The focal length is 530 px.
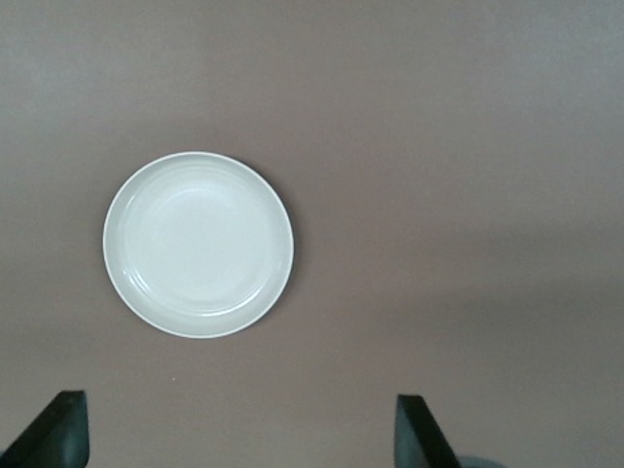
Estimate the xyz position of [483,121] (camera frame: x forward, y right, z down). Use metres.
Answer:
(0.546, 0.176, -0.117)

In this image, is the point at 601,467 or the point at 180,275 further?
the point at 601,467

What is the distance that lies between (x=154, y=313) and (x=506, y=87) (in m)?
0.439

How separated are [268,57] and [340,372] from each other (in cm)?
35.1

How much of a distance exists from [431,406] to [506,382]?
0.088 meters

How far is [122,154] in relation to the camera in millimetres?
542

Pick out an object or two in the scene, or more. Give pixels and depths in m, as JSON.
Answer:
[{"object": "beige plate", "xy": [199, 244], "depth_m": 0.557}]

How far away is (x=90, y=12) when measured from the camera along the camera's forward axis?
1.681 ft

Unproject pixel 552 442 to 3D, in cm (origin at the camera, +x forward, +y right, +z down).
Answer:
(61.6, 27.3, 23.7)

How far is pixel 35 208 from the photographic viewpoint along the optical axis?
55.0 cm

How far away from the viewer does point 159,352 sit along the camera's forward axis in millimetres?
586

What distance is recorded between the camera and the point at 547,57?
0.536 m

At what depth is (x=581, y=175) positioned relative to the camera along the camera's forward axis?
56.0 cm

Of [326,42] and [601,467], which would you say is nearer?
[326,42]

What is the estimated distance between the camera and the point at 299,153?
21.53 inches

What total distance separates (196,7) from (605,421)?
0.634m

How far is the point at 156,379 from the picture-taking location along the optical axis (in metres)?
0.592

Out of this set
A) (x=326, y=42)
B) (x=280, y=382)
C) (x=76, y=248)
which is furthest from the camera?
(x=280, y=382)
